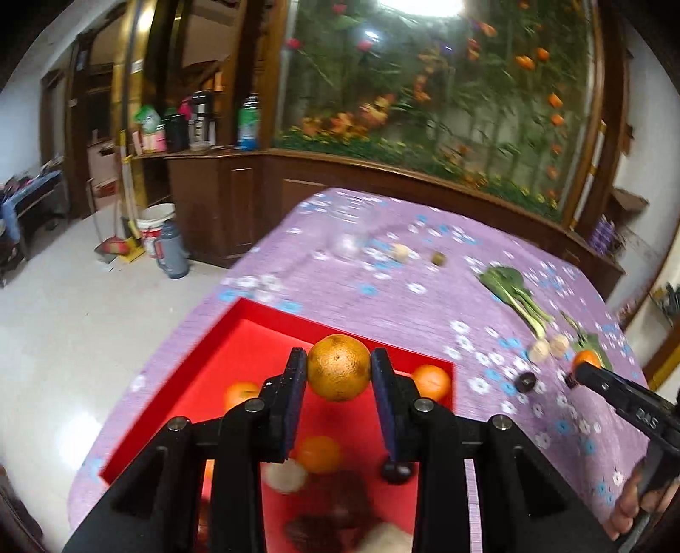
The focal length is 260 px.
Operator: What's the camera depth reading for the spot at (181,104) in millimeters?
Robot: 1232
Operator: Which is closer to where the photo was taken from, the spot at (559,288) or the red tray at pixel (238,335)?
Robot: red tray at pixel (238,335)
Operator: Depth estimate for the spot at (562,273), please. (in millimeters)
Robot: 529
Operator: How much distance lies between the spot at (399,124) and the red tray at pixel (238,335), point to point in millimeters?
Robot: 1271
